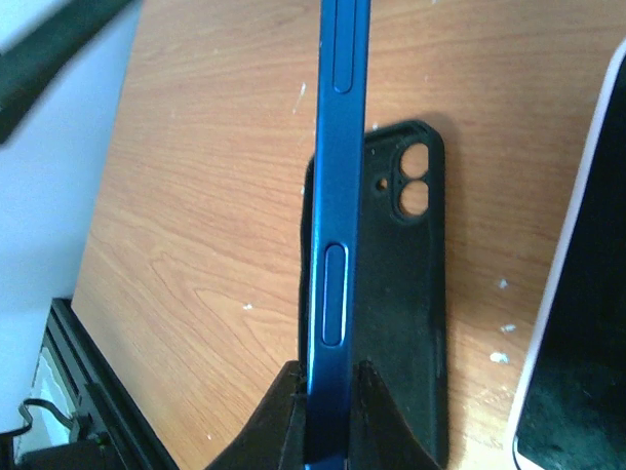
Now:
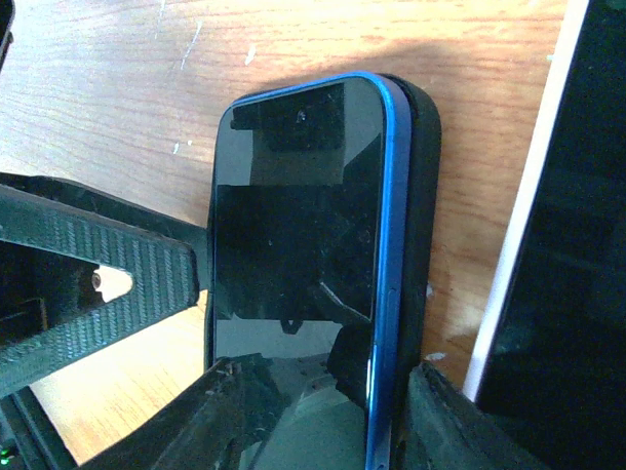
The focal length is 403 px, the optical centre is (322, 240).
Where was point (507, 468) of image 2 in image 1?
on the gripper
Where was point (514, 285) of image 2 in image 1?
[565, 269]
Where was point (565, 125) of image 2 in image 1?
[595, 176]
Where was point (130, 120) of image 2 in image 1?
[263, 168]
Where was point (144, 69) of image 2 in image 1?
[280, 133]
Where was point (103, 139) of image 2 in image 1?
[234, 181]
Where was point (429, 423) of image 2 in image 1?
on the gripper
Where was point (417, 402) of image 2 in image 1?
on the gripper
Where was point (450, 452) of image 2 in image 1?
on the gripper
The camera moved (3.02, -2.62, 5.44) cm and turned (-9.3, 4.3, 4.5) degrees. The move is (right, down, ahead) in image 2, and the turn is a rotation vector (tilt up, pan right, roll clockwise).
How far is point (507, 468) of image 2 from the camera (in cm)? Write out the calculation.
Match in image 1: it moves with the camera, so can't triangulate
Estimated depth ~ 5.3 cm
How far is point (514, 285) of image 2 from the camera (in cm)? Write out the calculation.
Match in image 1: (565, 269)
Lens distortion: small
Corrected for the turn = (565, 269) rotated by (9.3, -4.3, -4.5) degrees = (526, 186)
Parallax in y = 186 - 285 = -99 px
Pixels from centre = 186 - 240 = -54 px
Depth = (focal length * move down - pixels from centre * move ahead) / parallax = (403 * (-2.62) - (-54) * 5.44) / (-99) = (-1055.86 - (-293.76)) / (-99) = -762.1 / (-99) = 7.7 cm
